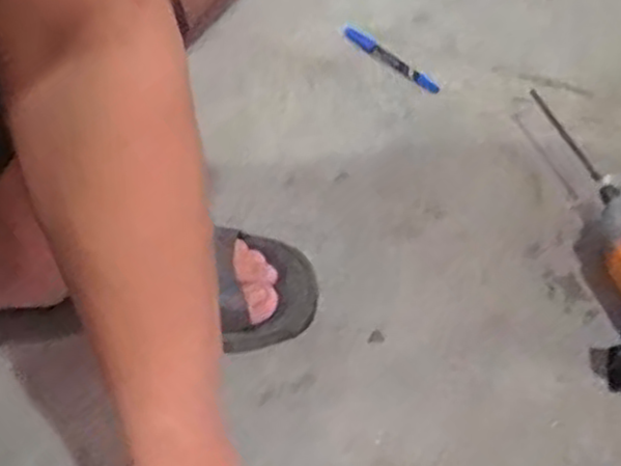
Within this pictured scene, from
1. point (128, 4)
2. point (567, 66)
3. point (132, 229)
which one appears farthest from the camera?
point (567, 66)

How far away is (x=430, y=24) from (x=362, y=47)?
90mm

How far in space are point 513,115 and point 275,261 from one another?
298 millimetres

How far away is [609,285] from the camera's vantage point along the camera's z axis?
61.9cm

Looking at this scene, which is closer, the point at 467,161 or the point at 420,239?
the point at 420,239

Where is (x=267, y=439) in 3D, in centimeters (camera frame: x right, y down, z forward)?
(-2.9, 13.9, 52.5)

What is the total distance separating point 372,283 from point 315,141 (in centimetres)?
19.4

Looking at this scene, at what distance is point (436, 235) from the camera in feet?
2.214

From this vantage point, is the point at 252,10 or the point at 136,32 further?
the point at 252,10

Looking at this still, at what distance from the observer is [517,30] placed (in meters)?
0.896

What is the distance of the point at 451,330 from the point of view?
60.2cm

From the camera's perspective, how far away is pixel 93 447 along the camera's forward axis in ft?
1.732

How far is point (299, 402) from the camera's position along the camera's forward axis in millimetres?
553

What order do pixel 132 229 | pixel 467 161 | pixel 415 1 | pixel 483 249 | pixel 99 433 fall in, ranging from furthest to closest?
1. pixel 415 1
2. pixel 467 161
3. pixel 483 249
4. pixel 99 433
5. pixel 132 229

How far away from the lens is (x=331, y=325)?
1.972 ft

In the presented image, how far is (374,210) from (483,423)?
221mm

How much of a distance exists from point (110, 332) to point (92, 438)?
197 mm

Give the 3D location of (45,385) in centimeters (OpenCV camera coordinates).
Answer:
(-19.7, 11.3, 56.3)

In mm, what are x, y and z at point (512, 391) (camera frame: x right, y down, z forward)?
(141, 112, 568)

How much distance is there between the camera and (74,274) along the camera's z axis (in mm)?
371

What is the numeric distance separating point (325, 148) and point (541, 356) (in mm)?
284

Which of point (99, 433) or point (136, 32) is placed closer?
point (136, 32)

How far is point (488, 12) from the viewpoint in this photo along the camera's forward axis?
3.029 feet
